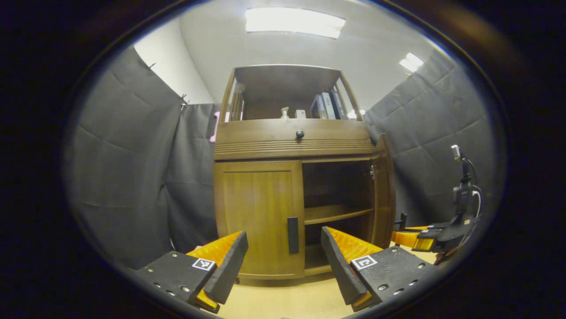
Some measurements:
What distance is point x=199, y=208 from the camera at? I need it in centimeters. 86.5cm
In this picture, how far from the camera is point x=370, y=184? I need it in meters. 0.477m
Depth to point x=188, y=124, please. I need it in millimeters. 1040mm
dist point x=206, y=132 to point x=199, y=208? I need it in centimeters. 70.9cm
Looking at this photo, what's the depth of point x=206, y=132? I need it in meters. 1.084m
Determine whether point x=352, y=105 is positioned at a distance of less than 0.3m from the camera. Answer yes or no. No
